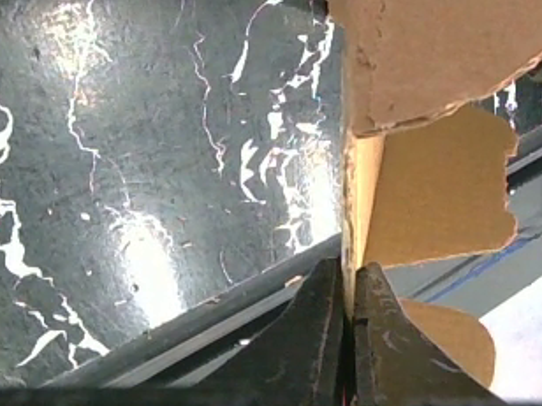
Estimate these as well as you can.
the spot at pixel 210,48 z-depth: 11 inches
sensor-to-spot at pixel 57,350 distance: 13 inches
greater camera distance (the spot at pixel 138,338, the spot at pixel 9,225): the spot at pixel 138,338
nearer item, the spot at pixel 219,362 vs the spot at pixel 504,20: the spot at pixel 504,20
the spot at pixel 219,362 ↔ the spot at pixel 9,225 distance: 6 inches
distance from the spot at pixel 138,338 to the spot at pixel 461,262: 9 inches
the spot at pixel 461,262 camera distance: 19 inches
